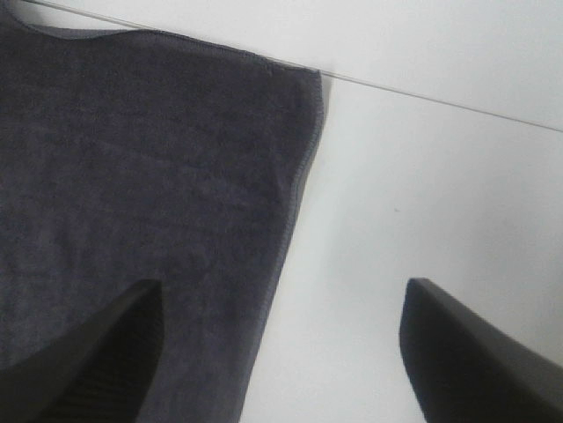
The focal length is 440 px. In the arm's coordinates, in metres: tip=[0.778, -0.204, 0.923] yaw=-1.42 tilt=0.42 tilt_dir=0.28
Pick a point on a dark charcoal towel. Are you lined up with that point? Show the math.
Dark charcoal towel: pixel (157, 150)
Spot straight below the gripper: (291, 253)
Offset right in the picture ≈ -0.107 m
Offset up in the picture ≈ 0.080 m
Picture right, in the arm's axes = (cos(yaw), sin(yaw)) = (cos(-1.42), sin(-1.42)) = (0.150, -0.989)
Picture up, in the arm's axes = (-sin(yaw), cos(yaw)) = (0.989, 0.150)
Move = offset right × picture right + offset up × picture up = -0.107 × (0.150, -0.989) + 0.080 × (0.989, 0.150) = (0.063, 0.118) m
Goal = tip + move = (0.778, -0.204) + (0.063, 0.118) = (0.841, -0.086) m
Distance to move = √(0.063² + 0.118²) = 0.134 m
Lined up (within 0.02 m)? 0.134 ≥ 0.02, so no
